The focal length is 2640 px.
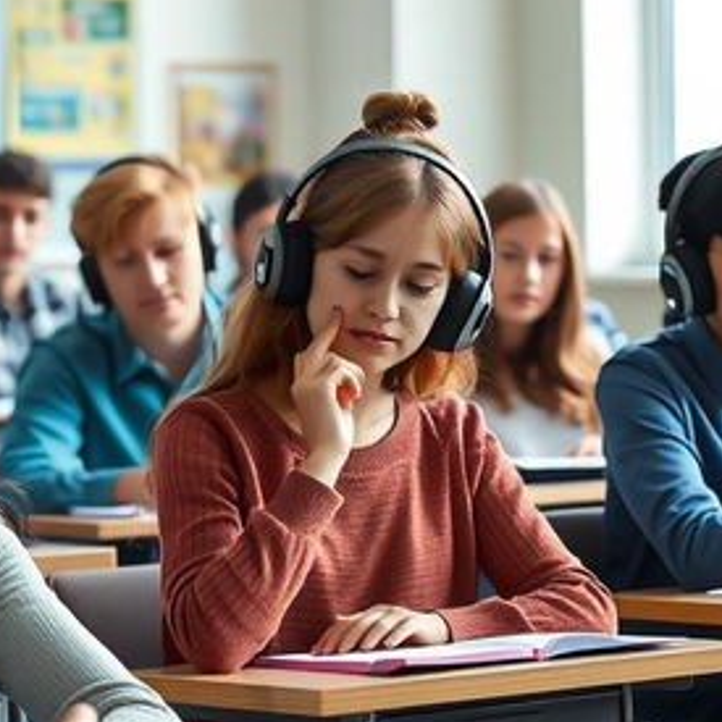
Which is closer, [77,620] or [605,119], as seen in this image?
[77,620]

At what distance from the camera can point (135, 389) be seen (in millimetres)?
4844

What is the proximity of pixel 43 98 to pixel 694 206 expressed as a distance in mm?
4068

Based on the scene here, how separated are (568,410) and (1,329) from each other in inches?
73.3

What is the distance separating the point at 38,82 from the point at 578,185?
1.55 meters

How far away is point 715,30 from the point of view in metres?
7.45

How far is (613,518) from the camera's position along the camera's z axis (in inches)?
139

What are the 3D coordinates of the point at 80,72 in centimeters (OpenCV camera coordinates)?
(-79, -81, 742)

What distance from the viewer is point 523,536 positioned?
3055mm

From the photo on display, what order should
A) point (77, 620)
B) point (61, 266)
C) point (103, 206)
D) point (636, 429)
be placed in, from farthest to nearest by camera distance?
point (61, 266) → point (103, 206) → point (636, 429) → point (77, 620)

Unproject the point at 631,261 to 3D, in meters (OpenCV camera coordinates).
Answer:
(0.77, -0.28, 7.51)

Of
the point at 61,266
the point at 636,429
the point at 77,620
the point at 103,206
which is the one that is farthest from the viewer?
the point at 61,266

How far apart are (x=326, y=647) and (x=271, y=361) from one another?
39 centimetres

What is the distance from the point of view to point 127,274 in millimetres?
4787

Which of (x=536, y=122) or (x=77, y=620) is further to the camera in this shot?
(x=536, y=122)

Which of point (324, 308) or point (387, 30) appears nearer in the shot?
point (324, 308)

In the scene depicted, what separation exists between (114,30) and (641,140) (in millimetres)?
1546

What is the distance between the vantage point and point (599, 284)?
7.45 metres

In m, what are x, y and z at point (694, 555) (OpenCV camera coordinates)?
(0.42, 0.24, 3.34)

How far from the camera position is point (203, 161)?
7.69m

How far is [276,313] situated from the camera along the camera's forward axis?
9.85ft

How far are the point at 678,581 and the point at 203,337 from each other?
164 centimetres

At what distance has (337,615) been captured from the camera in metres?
2.92
